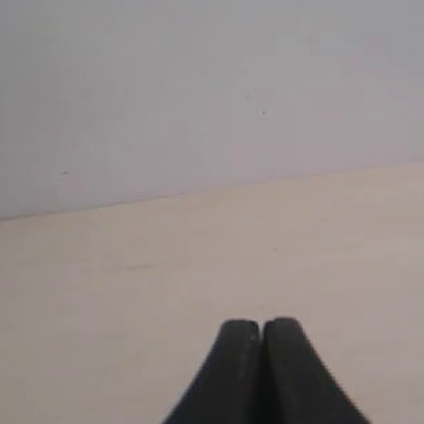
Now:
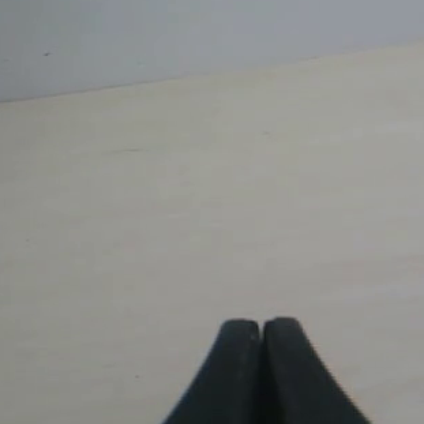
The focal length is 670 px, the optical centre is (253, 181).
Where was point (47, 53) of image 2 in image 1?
[64, 171]
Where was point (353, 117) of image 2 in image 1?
[358, 236]
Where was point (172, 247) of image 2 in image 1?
[180, 368]
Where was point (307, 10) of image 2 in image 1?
[313, 131]
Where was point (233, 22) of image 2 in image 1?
[242, 142]
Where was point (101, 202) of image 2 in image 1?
[111, 320]
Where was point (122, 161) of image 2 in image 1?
[132, 278]
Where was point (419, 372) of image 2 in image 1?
out of view
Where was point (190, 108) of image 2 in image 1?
[199, 224]
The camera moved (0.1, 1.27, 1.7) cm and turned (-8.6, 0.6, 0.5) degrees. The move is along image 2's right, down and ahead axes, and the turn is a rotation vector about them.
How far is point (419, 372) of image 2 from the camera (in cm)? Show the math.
Match in image 1: out of view, so can't triangulate
Depth by eye ≈ 33.2 cm
